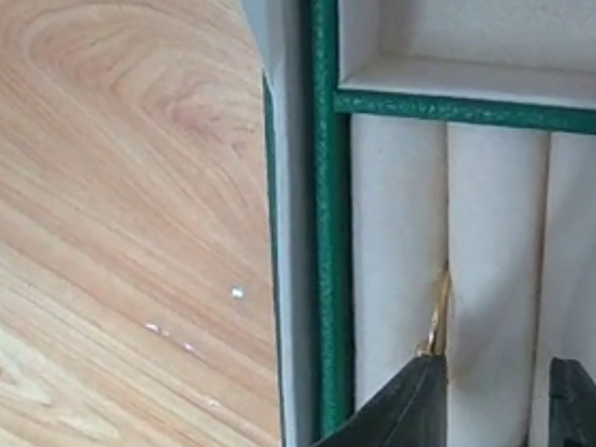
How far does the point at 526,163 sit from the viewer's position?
0.450 feet

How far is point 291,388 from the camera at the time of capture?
0.518 feet

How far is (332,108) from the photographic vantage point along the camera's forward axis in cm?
14.1

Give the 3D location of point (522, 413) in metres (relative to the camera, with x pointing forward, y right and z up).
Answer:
(0.152, 0.038, -0.032)

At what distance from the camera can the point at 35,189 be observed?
0.787 ft

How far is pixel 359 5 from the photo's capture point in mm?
141

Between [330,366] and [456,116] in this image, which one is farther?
[330,366]

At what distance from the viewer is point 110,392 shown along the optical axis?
254 mm

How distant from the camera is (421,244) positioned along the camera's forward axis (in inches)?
5.81

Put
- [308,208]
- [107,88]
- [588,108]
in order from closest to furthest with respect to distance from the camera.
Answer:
1. [588,108]
2. [308,208]
3. [107,88]

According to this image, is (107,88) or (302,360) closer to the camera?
(302,360)

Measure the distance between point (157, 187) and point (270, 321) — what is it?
0.041 meters

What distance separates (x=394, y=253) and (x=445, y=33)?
0.118ft

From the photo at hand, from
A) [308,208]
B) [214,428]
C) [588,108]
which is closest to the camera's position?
[588,108]

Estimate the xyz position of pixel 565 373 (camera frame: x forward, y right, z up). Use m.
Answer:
(0.129, 0.038, -0.022)

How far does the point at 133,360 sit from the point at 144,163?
5.3 cm

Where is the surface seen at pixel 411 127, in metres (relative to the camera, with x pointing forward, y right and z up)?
(0.142, 0.017, 0.015)

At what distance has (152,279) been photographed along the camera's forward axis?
0.237 metres

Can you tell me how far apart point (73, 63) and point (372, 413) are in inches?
5.36

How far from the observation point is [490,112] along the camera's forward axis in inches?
5.22

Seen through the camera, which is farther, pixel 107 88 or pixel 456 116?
pixel 107 88

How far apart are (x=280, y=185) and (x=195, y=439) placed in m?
0.125

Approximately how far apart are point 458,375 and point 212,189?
0.089 m
